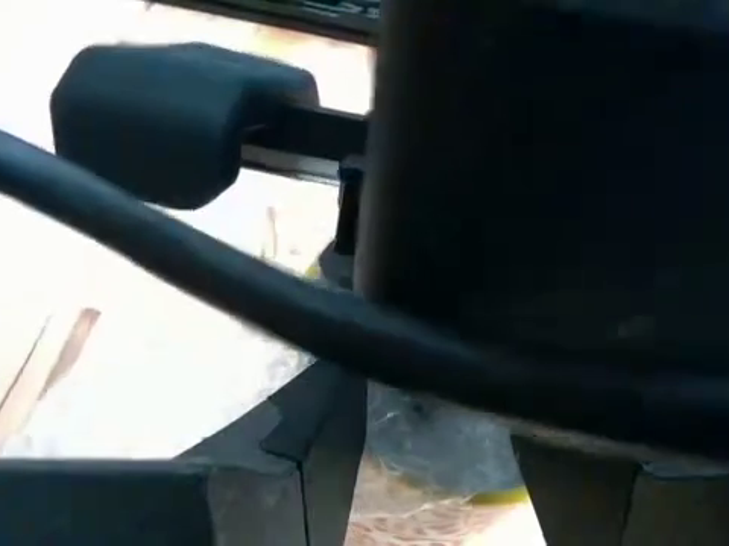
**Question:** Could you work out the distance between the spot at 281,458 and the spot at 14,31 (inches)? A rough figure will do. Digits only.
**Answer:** 15

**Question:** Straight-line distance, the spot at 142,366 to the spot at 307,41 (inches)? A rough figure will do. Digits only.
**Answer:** 10

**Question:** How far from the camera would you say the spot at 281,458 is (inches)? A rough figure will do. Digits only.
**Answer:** 2

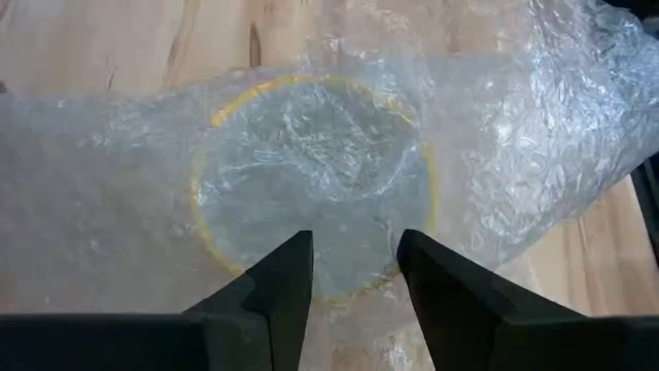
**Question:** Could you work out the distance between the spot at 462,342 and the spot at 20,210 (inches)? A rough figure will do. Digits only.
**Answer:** 9

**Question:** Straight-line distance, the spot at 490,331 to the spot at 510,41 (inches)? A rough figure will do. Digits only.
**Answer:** 11

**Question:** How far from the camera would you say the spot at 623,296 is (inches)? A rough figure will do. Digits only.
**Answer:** 8

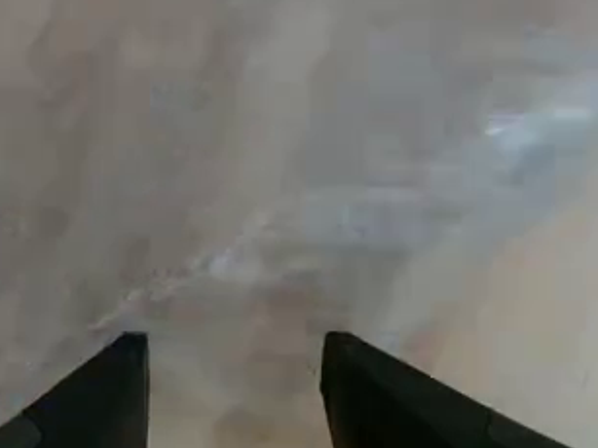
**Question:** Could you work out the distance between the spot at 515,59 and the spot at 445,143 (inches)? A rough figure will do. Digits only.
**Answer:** 1

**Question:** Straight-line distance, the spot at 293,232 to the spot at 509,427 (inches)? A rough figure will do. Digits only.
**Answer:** 3

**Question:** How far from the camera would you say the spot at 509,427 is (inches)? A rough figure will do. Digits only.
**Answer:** 3

